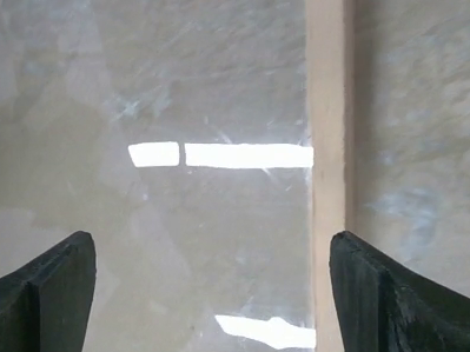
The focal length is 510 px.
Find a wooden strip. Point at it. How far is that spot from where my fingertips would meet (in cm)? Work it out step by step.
Where the fingertips would meet: pixel (212, 242), depth ≈ 15.0 cm
Wooden strip: pixel (335, 164), depth ≈ 23.7 cm
Ahead = object depth - fingertip depth = 23.7 - 15.0 = 8.7 cm
Right of the fingertips ≈ 5.6 cm
Down from the fingertips ≈ -2.7 cm
Straight-line distance = √(ahead² + right² + down²) = √(8.7² + 5.6² + (-2.7)²) = 10.7 cm
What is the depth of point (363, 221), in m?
0.24
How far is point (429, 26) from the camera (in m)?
0.21
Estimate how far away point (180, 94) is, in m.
0.27
